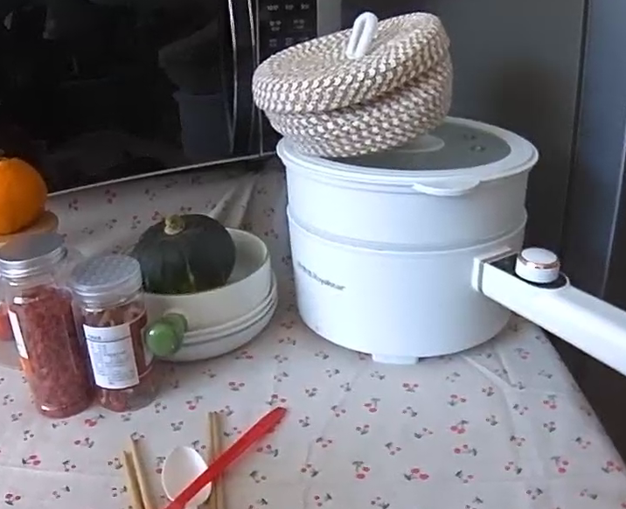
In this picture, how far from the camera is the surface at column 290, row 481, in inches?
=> Approx. 17.8 inches
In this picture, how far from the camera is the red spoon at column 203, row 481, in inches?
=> Approx. 17.0 inches
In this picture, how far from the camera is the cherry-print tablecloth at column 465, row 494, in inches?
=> Approx. 16.9 inches
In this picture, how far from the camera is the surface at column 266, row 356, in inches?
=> Approx. 23.7 inches
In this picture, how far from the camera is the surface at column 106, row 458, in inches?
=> Approx. 18.6 inches
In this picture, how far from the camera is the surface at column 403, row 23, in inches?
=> Approx. 21.4 inches
